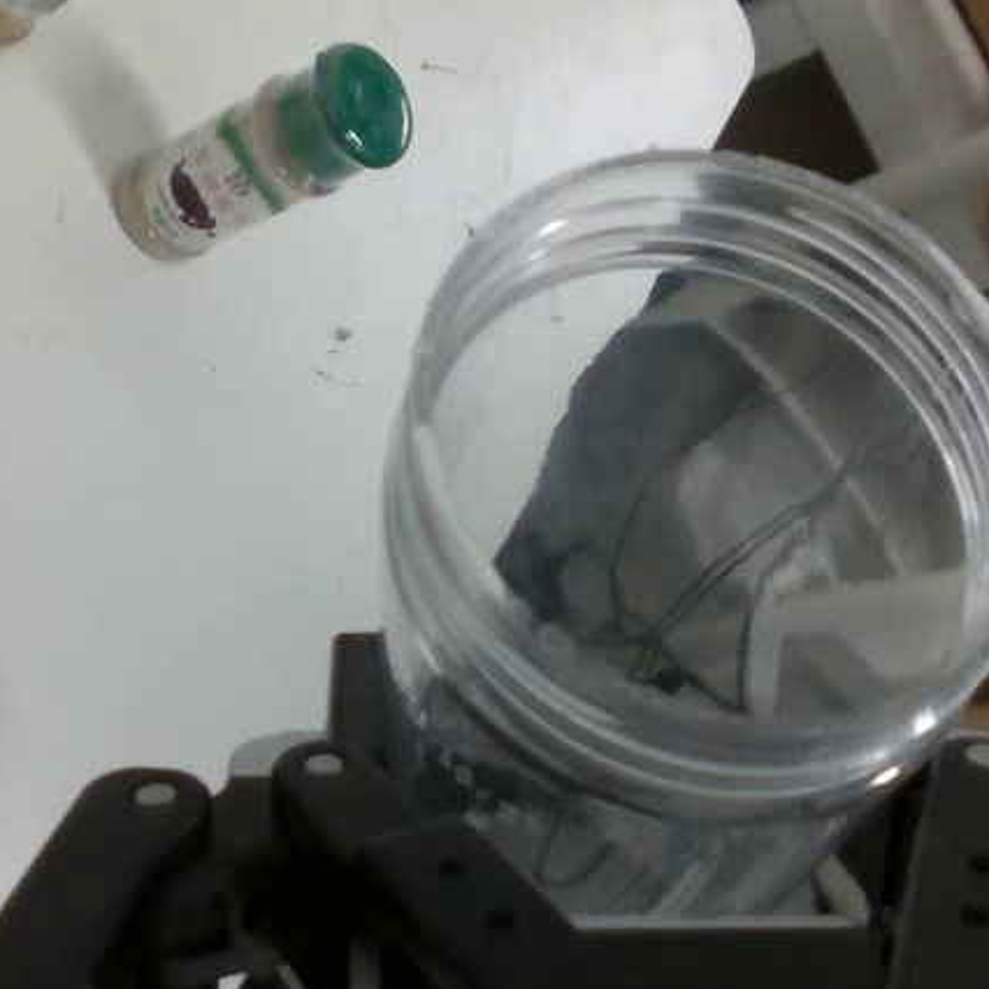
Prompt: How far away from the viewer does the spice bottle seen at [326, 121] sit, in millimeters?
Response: 401 mm

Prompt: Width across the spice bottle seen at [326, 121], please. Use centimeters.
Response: 3.3 cm

